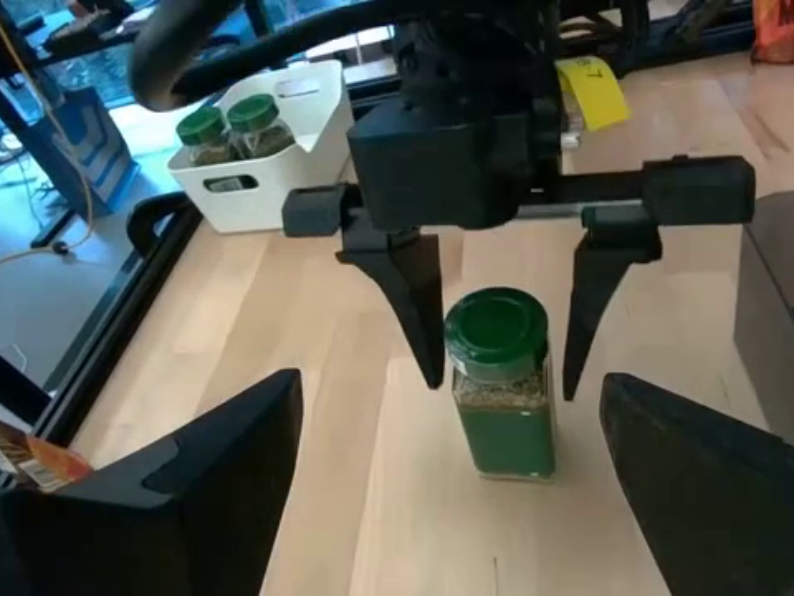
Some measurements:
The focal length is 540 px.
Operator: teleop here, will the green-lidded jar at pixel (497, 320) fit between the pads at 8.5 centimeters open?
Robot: yes
